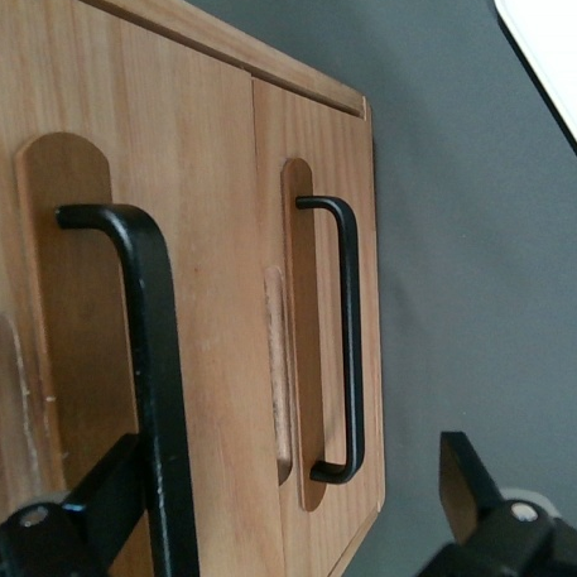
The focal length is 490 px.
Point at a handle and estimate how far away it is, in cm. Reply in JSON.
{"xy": [136, 239], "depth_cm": 12.9}
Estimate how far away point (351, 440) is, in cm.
28.6
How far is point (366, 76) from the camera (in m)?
0.384
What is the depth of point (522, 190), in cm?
34.4
